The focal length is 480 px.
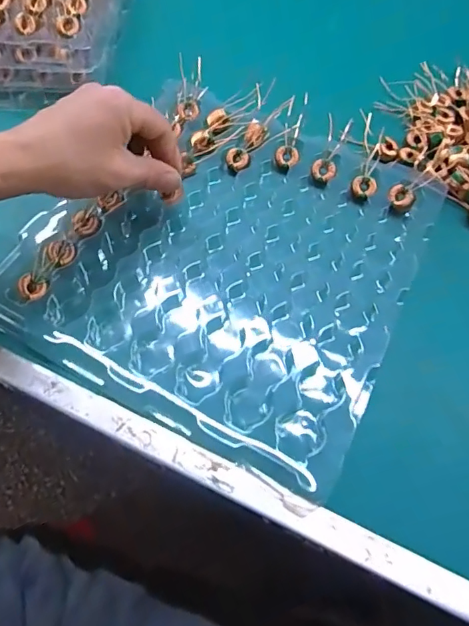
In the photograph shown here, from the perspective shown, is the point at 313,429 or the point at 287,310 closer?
the point at 313,429

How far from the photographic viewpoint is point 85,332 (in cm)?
34.5

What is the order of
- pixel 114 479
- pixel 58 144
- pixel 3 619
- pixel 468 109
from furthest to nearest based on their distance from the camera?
1. pixel 114 479
2. pixel 468 109
3. pixel 3 619
4. pixel 58 144

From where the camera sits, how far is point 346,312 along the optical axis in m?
0.368

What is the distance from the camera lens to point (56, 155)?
0.295 meters

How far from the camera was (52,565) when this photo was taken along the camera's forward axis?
0.400 m

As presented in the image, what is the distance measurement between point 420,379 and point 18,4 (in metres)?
0.491

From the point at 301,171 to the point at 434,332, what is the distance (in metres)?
0.175

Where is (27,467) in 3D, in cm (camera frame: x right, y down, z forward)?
(-41.1, 30.0, 98.8)

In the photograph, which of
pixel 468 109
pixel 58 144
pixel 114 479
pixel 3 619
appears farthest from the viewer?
pixel 114 479

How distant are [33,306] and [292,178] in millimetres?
242

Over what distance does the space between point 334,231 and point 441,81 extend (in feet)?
0.719

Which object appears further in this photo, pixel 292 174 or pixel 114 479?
pixel 114 479

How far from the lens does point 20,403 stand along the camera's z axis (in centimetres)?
102.3

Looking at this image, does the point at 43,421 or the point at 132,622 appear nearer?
the point at 132,622

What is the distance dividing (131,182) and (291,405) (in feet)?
0.628

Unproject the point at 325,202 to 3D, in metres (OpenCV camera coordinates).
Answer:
(0.080, -0.098, 0.414)

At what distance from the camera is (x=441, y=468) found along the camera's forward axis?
337mm

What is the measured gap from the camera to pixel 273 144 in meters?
0.434

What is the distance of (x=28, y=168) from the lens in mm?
294

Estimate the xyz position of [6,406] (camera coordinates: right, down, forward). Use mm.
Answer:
(-476, 190, 1024)

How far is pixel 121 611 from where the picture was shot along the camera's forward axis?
0.373m

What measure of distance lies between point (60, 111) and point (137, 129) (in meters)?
0.054
